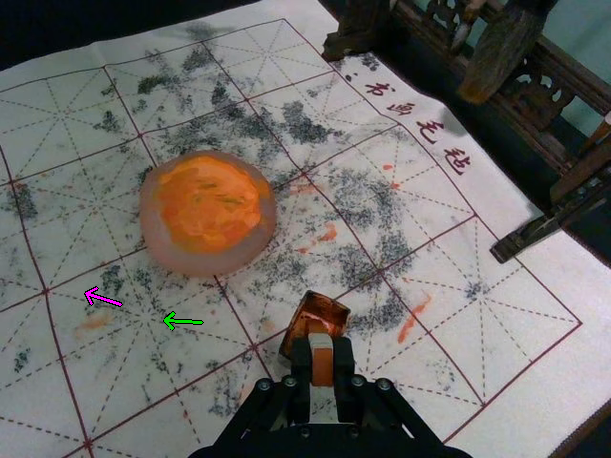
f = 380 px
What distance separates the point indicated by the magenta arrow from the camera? ~9.4 inches.
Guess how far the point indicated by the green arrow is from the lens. ~9.2 inches.
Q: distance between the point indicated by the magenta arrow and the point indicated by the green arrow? ~2.2 inches.
